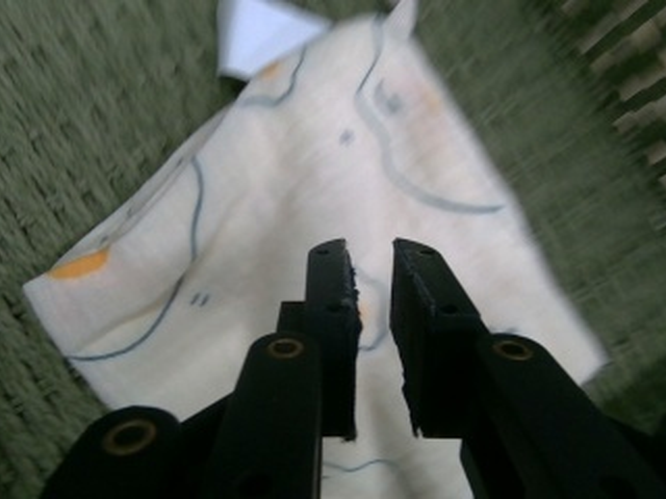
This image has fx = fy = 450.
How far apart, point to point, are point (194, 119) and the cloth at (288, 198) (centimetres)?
I'd say 4.9cm.
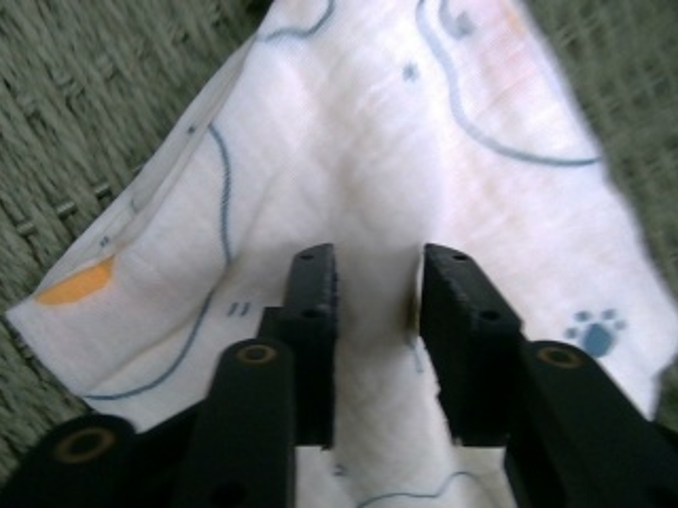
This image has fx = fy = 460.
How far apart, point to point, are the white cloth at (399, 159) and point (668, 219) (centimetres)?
I'd say 10.5cm.
